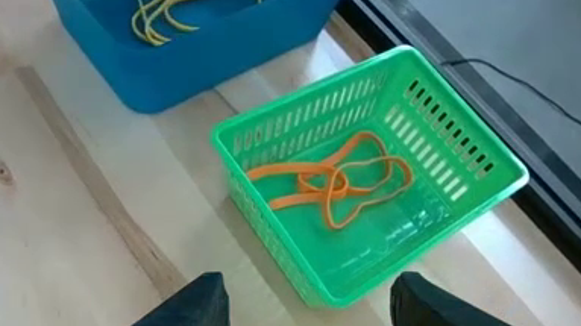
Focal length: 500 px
<question>Which direction, right or left, would a robot push the blue plastic basket at column 157, row 75 to get it to the green basket at column 389, row 97?</question>
<answer>Right</answer>
<question>Advancing 50 cm: do the gripper fingertips stop short of the green basket at column 389, row 97? Write 1 for yes and 0 for no.</question>
<answer>0</answer>
